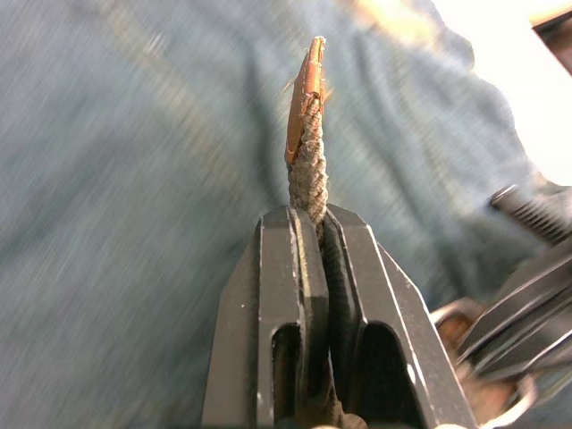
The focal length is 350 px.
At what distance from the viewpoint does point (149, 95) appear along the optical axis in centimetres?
15.9

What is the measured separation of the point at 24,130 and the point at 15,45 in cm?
4.5

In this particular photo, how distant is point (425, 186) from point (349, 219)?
15.0 centimetres

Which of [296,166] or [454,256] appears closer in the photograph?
[296,166]

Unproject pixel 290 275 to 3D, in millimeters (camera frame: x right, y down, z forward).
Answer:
(1, 11, 63)

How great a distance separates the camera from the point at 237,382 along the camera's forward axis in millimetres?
52

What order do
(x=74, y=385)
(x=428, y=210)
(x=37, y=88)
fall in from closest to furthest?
(x=74, y=385) → (x=37, y=88) → (x=428, y=210)

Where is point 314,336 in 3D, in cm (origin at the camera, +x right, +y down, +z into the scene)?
(0.5, 2.2, 6.3)

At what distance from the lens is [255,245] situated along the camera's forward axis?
0.233 feet

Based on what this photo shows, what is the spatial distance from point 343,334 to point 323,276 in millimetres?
11

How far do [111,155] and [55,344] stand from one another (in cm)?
7.1

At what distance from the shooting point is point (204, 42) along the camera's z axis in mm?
195

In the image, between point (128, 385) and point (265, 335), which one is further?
point (128, 385)

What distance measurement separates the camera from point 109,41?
164 millimetres

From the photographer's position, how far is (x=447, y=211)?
201 millimetres

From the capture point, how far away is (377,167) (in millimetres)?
202

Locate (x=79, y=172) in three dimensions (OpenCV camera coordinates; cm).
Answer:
(-7.4, -1.5, 12.6)

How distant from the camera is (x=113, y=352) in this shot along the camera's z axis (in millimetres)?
101

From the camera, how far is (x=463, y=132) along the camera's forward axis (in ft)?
0.87

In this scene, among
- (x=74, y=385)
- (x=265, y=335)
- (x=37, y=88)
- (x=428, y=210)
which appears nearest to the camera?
(x=265, y=335)

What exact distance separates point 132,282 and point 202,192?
0.05 m

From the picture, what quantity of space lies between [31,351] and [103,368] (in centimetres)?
1.9
